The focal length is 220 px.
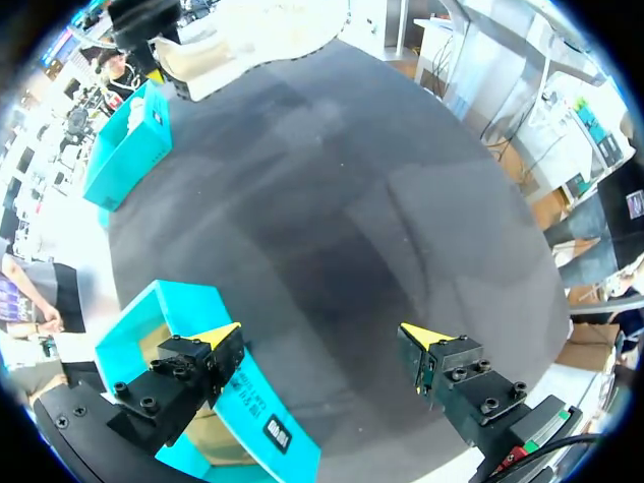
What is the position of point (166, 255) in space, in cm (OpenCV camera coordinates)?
(-32.8, 2.8, 36.8)

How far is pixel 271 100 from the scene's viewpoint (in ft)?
1.440

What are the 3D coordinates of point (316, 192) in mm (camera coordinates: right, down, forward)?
(-9, -84, 364)

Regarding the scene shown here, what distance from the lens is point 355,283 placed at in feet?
1.059

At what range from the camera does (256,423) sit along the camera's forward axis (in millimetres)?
196

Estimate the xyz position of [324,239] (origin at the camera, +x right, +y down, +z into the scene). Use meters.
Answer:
(0.003, -0.003, 0.344)

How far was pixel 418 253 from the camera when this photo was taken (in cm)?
32.3

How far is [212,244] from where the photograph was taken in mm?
362

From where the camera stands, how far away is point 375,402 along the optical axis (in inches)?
10.71

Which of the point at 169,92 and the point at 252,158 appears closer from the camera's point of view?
the point at 252,158

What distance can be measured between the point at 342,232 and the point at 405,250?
0.349 ft

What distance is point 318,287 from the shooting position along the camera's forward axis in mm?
327

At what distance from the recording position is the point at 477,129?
0.608 metres

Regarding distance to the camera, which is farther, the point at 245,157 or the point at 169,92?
the point at 169,92

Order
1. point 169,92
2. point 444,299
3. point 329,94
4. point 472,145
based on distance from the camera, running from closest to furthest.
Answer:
point 444,299
point 472,145
point 329,94
point 169,92

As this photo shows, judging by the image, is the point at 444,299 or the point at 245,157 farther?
the point at 245,157

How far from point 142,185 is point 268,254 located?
0.453m

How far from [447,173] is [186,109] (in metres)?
0.739

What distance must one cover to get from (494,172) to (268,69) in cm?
66.9

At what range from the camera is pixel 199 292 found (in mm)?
289

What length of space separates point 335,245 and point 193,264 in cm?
26.8

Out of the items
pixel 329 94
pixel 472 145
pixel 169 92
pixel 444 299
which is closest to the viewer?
pixel 444 299

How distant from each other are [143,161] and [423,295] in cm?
71.3
